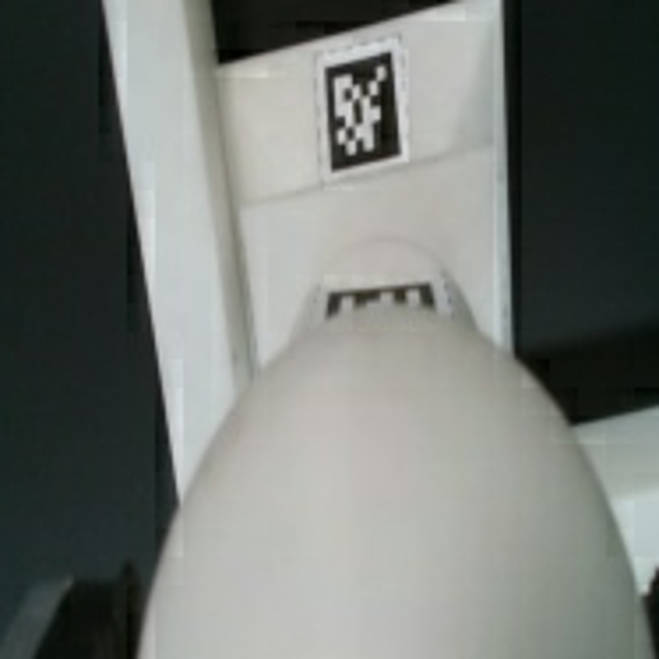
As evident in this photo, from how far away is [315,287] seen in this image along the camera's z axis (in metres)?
0.117

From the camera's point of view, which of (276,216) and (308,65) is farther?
(308,65)

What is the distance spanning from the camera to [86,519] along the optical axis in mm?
207

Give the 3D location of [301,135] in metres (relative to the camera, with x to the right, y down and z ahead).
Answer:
(-0.008, -0.032, 0.164)

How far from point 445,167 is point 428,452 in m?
0.063

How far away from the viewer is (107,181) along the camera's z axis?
184 millimetres

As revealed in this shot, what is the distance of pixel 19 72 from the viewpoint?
0.179 metres

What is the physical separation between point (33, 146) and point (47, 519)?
0.076m

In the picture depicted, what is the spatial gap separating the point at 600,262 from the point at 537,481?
14.0 centimetres

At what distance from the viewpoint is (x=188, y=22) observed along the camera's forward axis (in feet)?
0.479

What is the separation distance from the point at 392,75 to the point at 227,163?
5.2 centimetres

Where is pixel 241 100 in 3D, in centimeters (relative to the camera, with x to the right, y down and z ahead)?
(-2.6, -3.8, 16.8)

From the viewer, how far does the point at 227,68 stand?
0.554ft

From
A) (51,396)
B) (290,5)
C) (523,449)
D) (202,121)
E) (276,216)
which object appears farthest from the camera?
(51,396)

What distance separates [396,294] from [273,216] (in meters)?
0.031

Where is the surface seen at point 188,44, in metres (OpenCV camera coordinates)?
(-0.036, -0.041, 0.145)

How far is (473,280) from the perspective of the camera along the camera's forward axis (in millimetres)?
121

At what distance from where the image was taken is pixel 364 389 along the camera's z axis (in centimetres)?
6.6

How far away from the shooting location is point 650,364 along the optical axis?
0.618ft

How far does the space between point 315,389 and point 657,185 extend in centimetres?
15.8

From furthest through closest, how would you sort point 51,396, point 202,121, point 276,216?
point 51,396, point 202,121, point 276,216

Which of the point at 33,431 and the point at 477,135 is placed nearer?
the point at 477,135

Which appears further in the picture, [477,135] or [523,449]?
[477,135]
